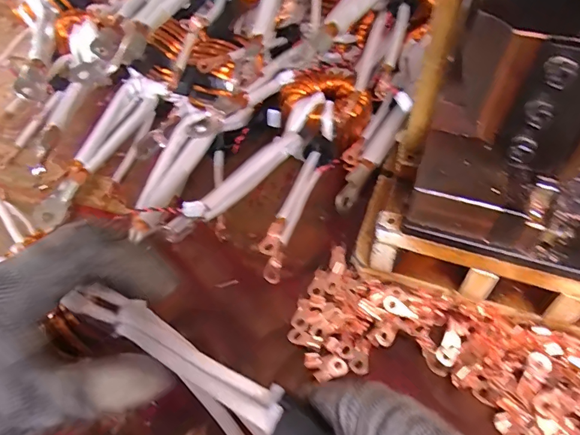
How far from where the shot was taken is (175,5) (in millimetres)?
361

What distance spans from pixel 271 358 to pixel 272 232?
0.087 meters

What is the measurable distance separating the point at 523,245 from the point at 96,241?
0.771ft

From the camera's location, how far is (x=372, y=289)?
0.318 metres

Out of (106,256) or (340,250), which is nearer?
(106,256)

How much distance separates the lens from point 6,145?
445mm

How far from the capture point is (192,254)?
1.144 feet

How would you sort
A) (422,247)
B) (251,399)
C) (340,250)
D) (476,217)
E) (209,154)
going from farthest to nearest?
1. (209,154)
2. (340,250)
3. (422,247)
4. (476,217)
5. (251,399)

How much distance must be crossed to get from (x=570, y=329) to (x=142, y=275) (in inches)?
11.02

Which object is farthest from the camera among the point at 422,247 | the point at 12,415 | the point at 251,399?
the point at 422,247

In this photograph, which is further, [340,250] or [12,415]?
[340,250]

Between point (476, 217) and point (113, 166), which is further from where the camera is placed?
point (113, 166)

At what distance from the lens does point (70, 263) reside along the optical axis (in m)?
0.177

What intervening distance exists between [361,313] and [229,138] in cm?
21.1

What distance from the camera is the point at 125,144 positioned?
1.392ft

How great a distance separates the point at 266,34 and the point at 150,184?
0.160 m

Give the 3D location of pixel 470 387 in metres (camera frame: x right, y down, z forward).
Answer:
(0.116, 0.109, 0.277)

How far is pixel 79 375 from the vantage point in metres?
0.167

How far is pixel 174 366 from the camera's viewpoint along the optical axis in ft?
0.788

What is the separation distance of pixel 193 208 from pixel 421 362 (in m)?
0.191

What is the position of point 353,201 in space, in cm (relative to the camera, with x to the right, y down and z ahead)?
(5.6, -1.4, 38.0)

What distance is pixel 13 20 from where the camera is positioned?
2.052 ft

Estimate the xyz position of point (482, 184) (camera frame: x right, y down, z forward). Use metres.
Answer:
(0.115, -0.020, 0.257)
